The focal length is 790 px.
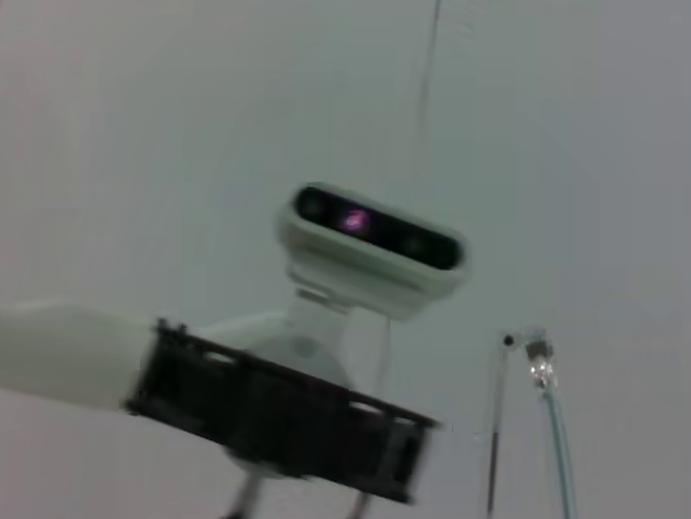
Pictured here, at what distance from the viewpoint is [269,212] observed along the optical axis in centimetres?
69.9

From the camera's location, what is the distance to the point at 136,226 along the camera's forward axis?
700 mm

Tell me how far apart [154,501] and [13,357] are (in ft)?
1.024

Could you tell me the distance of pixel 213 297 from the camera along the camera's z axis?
698mm

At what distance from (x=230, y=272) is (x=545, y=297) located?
0.278 metres

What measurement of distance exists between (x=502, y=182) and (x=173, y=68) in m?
0.308

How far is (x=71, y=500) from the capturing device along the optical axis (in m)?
0.677

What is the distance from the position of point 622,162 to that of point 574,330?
0.501 ft

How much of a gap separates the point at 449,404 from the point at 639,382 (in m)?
0.166

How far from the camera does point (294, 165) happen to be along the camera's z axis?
699 mm

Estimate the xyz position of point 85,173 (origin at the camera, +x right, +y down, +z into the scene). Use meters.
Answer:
(-0.228, -0.076, 0.702)

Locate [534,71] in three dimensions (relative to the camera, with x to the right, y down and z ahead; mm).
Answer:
(166, -166, 693)

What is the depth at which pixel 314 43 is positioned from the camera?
27.52 inches

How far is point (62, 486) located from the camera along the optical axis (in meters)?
0.677

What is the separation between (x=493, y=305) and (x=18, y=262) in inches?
16.34

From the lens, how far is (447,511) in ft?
2.305

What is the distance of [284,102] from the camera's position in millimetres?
699

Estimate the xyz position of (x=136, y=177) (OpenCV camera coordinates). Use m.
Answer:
(-0.184, -0.073, 0.701)
